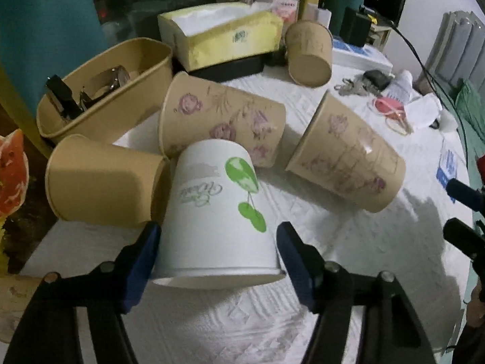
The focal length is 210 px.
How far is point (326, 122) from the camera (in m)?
0.115
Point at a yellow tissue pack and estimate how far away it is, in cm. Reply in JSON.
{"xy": [220, 35], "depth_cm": 17.4}
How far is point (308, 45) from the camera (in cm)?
19.6
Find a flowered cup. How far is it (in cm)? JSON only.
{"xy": [224, 119], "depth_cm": 12.9}
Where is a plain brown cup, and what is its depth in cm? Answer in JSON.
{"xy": [101, 180], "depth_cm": 11.5}
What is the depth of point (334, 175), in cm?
12.5
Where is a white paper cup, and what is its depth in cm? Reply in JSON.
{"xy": [217, 210], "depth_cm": 9.6}
